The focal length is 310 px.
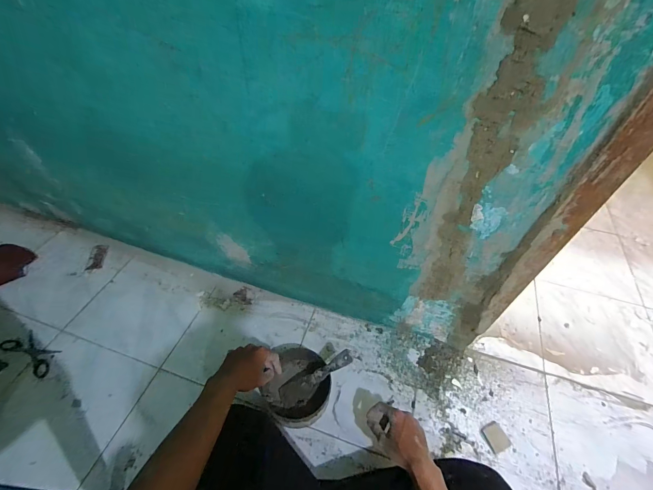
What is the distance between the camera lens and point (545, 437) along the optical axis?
0.653m

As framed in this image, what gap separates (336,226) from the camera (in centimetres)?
61.0

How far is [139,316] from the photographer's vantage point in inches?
32.24

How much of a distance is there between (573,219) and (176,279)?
93.4 cm

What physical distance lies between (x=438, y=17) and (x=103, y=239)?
108.4 cm

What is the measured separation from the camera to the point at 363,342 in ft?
2.583

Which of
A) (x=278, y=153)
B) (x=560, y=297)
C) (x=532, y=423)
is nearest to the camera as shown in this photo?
(x=278, y=153)

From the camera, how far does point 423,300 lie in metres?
0.689

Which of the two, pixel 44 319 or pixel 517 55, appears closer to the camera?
pixel 517 55

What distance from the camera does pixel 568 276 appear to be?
0.917m

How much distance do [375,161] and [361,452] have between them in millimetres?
587

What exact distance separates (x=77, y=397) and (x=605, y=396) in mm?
1223

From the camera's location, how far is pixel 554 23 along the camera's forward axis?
0.985 feet

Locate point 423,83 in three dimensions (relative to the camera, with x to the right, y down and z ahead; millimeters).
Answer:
(119, -198, 376)

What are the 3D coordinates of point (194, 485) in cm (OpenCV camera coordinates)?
(-16.9, 30.9, 38.6)

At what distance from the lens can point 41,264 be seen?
0.918 m

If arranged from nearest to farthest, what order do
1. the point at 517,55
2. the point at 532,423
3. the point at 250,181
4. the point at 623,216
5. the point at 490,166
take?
1. the point at 517,55
2. the point at 490,166
3. the point at 250,181
4. the point at 532,423
5. the point at 623,216

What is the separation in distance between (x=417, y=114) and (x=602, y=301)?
35.25 inches

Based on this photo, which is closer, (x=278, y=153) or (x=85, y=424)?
(x=278, y=153)

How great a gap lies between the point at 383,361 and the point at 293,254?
349mm

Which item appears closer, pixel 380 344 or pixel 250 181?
pixel 250 181

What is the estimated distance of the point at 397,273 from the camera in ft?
2.129

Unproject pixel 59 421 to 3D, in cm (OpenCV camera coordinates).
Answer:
(-57.0, 37.9, 64.9)
